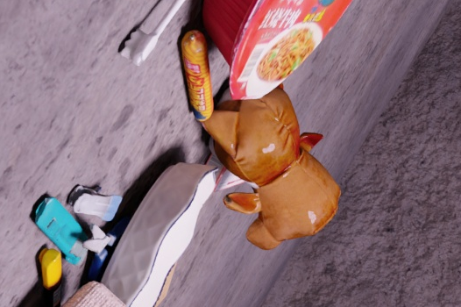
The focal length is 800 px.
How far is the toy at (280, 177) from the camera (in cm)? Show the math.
Opposite edges: (225, 101), (273, 248)
Physical size ≈ 16.8 cm
Size in the image = sqrt((273 - 225)^2 + (248 - 101)^2) = 155 px
Distance from the camera = focal length * physical size / size in the image = 800 * 16.8 / 155 = 86.7 cm
